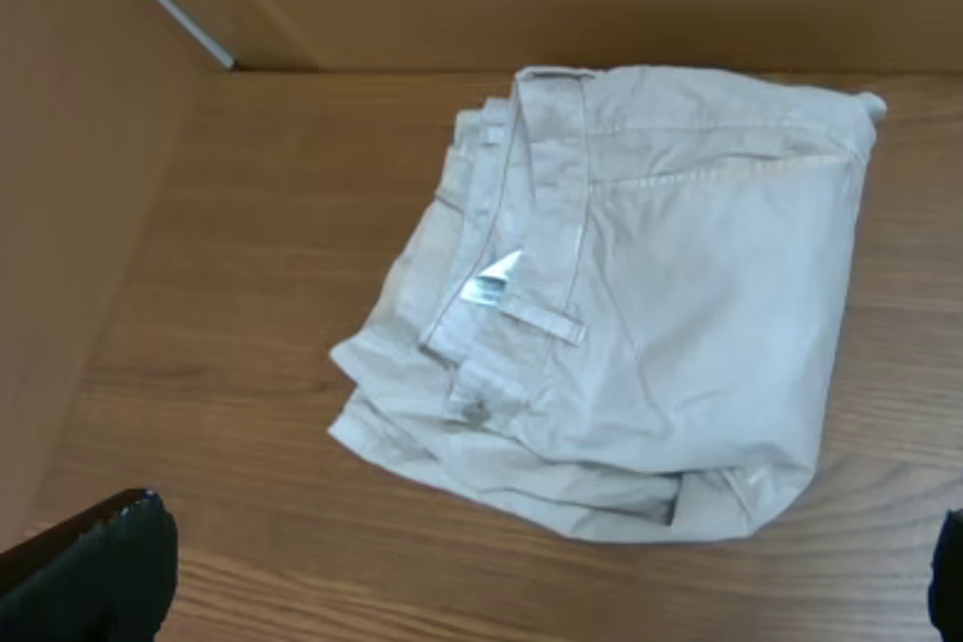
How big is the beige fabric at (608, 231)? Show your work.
True size ~ 27.5 cm
Edge pixels: (553, 527), (639, 68)
Size in the image = sqrt((639 - 553)**2 + (527 - 68)**2) = 467 px
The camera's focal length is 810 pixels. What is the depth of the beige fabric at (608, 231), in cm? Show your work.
Distance = focal length * true size / size in the image = 810 * 27.5 / 467 = 47.7 cm
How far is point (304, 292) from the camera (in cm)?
58.3
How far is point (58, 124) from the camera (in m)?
0.56
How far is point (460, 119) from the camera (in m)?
0.56
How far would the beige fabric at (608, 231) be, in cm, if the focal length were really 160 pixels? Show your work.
Distance = focal length * true size / size in the image = 160 * 27.5 / 467 = 9.4 cm
